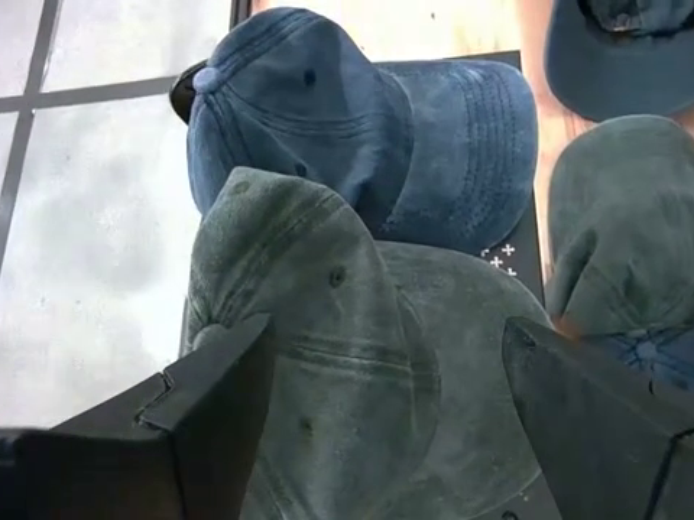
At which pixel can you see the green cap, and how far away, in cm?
(321, 318), 20.1 cm

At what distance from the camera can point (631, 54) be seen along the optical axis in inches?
18.86

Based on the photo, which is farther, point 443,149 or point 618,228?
point 618,228

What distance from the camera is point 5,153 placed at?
1.793 m

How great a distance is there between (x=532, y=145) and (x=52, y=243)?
175.6 cm

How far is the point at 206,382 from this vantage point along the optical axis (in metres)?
0.073

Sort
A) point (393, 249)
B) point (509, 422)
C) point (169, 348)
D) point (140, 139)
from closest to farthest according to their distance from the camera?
point (509, 422), point (393, 249), point (169, 348), point (140, 139)

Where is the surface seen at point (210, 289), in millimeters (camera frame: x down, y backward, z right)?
(12, -195, -56)

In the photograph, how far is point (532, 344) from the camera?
0.297 feet

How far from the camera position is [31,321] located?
5.107ft

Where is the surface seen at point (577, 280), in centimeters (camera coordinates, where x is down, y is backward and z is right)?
(1.7, -37.6, 18.7)

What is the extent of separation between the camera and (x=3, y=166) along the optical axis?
1.775m

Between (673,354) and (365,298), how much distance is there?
33.6 centimetres

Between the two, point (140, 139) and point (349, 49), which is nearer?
point (349, 49)

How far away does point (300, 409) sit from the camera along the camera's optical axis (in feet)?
0.641

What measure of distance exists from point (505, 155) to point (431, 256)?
7.8cm

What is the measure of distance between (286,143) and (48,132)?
1.893m

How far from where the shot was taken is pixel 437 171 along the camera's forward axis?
0.289 metres
